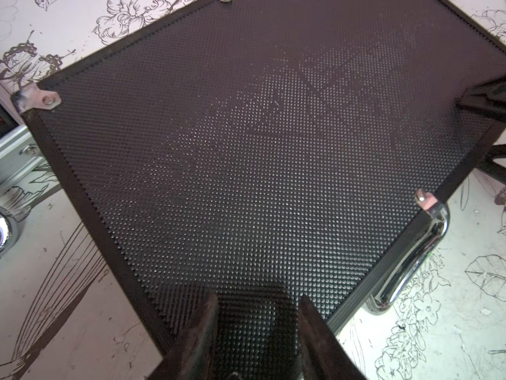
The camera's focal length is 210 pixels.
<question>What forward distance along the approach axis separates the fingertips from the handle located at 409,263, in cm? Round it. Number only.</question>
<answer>3</answer>
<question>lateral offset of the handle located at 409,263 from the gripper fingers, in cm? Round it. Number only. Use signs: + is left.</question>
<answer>-9</answer>
